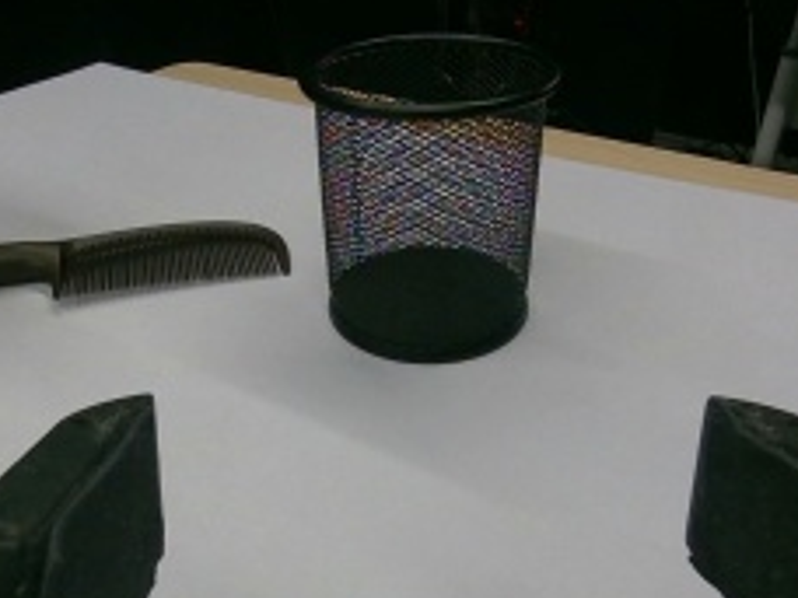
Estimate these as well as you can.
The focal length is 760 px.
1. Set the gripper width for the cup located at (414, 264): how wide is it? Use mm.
75
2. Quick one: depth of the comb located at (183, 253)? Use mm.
355
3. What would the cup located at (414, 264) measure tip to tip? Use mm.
126
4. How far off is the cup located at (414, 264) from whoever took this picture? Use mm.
270
